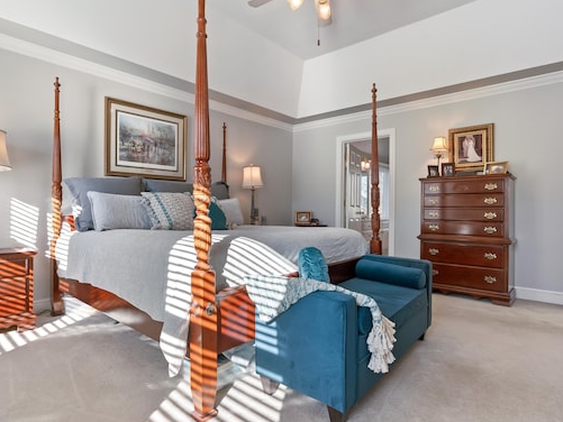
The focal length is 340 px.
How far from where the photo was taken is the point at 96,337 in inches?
102

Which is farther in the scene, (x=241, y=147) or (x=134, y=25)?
(x=241, y=147)

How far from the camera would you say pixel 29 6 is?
265 centimetres

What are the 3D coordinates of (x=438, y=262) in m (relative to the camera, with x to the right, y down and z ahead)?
(1.84, 0.60, 4.05)

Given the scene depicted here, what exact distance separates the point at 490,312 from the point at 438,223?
3.59 ft

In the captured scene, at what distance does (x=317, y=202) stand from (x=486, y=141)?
2524mm

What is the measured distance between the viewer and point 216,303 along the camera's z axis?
1.72 metres

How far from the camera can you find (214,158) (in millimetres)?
4672

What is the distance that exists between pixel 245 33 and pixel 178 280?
127 inches

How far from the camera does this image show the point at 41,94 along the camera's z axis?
3110mm

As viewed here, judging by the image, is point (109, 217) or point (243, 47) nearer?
point (109, 217)

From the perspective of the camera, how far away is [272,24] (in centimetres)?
382

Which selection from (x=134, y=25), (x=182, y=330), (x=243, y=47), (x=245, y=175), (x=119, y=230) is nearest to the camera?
(x=182, y=330)

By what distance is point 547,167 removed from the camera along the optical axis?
3.80 meters

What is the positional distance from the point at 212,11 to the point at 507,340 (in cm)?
400

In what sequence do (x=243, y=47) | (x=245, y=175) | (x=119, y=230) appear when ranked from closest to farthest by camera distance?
(x=119, y=230), (x=243, y=47), (x=245, y=175)

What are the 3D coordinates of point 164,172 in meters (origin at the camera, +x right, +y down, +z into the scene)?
(-1.40, -0.46, 4.04)

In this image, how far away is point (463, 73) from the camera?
3.91 metres

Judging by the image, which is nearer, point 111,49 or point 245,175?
point 111,49

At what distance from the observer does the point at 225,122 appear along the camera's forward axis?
4792 millimetres

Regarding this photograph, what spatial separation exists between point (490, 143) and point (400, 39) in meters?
1.62

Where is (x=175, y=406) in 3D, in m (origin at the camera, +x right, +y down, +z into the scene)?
(-0.54, 0.99, 1.74)

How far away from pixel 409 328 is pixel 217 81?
3395mm
